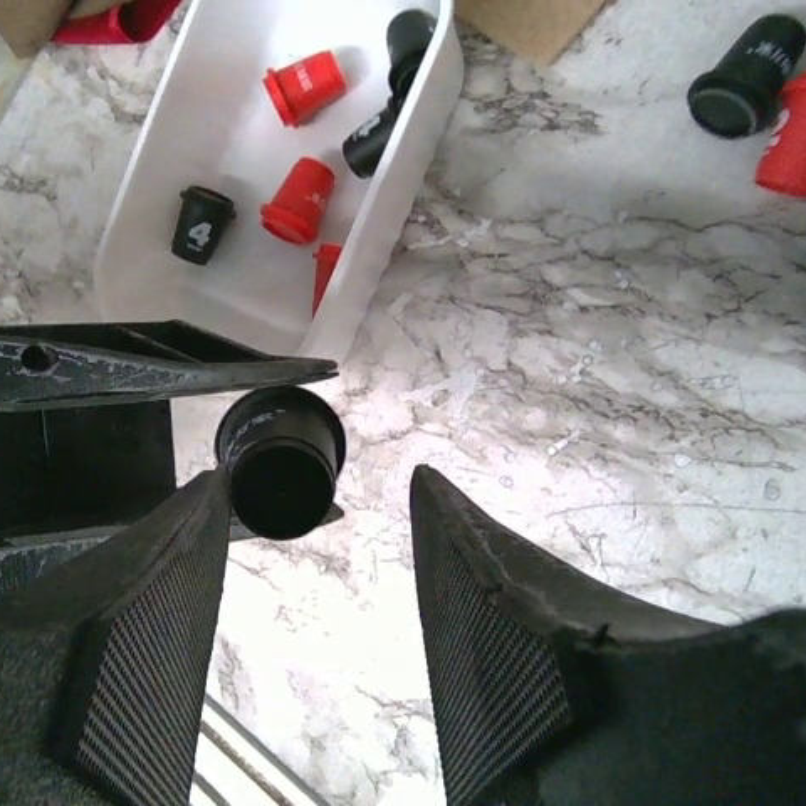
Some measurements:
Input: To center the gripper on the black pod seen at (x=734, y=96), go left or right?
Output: The black pod seen at (x=734, y=96)? right.
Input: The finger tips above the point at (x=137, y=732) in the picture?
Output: Yes.
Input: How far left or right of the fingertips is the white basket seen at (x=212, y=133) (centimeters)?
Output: 6.8 cm to the left, more or less.
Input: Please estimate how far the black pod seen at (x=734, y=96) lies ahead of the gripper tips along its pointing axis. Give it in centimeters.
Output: Approximately 19.2 cm.
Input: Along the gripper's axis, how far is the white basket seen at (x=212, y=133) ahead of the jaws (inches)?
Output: Approx. 12.3 in.
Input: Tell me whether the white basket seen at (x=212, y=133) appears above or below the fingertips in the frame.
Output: In the frame, the white basket seen at (x=212, y=133) is above the fingertips.
